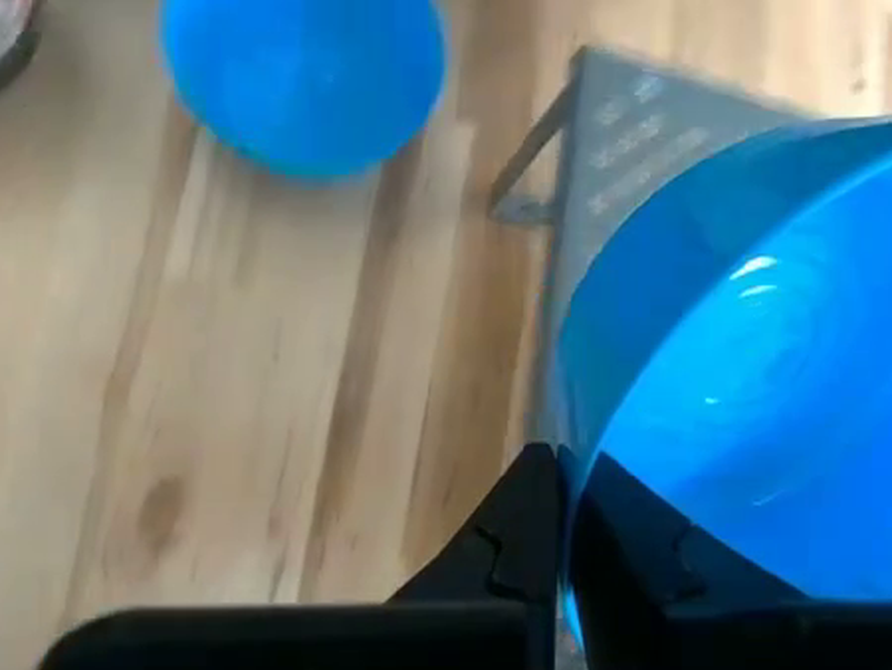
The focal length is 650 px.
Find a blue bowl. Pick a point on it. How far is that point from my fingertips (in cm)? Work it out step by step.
Where the fingertips would meet: at (567, 468), depth ≈ 10.9 cm
Blue bowl: at (308, 76), depth ≈ 32.4 cm
Forward = object depth − fingertip depth = 32.4 − 10.9 = 21.5 cm
Right of the fingertips ≈ -11.0 cm
Down from the fingertips ≈ -16.2 cm
Straight-line distance = √(forward² + right² + down²) = √(21.5² + (-11.0)² + (-16.2)²) = 29.1 cm
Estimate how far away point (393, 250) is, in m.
0.329
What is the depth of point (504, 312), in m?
0.341
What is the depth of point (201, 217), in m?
0.305
